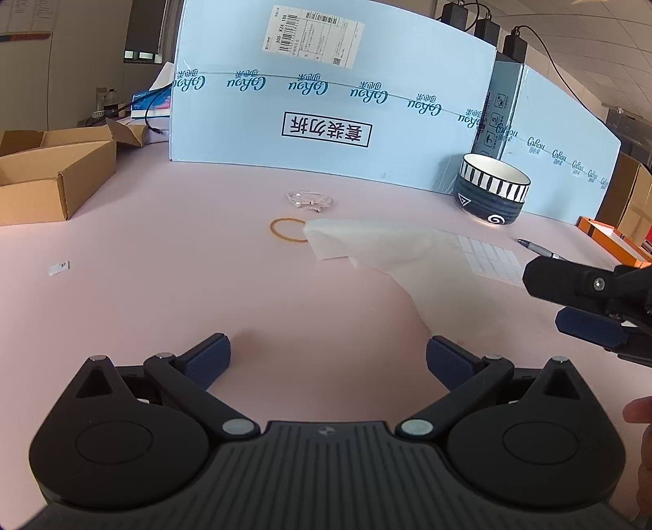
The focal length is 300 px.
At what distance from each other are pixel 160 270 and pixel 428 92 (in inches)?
16.61

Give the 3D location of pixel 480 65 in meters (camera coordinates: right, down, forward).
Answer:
(0.241, -0.313, 0.356)

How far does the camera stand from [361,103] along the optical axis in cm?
39.4

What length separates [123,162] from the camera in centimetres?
39.0

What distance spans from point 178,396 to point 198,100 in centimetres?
42.5

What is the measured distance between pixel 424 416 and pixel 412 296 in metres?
0.17

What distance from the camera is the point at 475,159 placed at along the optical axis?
419 mm

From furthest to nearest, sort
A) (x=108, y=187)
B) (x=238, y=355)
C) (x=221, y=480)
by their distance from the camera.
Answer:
1. (x=108, y=187)
2. (x=238, y=355)
3. (x=221, y=480)

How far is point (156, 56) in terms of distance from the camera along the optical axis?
106.55 inches

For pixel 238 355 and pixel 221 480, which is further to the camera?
pixel 238 355

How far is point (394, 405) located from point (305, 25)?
44.1 centimetres

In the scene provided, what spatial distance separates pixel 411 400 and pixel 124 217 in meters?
0.29

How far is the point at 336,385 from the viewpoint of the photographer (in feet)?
0.49

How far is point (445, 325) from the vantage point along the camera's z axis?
20.2 centimetres

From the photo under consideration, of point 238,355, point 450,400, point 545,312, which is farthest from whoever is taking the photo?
point 545,312

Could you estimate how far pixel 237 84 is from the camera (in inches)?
14.18

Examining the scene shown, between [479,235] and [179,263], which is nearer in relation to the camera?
[179,263]

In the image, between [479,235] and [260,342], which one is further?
[479,235]

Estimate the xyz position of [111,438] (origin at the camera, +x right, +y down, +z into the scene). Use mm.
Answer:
(-47, 38, 46)

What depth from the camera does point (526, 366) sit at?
175 mm

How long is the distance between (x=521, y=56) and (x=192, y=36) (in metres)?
0.64

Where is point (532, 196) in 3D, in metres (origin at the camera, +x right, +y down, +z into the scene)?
(0.424, -0.142, 0.515)

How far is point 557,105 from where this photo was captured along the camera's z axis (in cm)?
40.3
